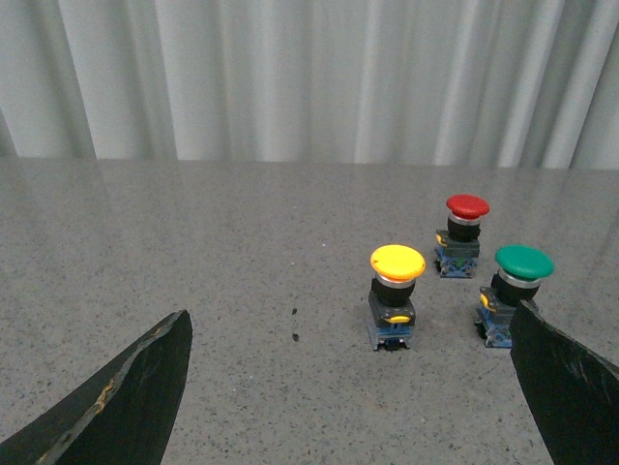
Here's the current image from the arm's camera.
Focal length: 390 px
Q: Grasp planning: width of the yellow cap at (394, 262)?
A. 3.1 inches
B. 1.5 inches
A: B.
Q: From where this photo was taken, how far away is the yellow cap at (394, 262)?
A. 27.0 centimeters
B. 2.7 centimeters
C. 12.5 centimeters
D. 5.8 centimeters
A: A.
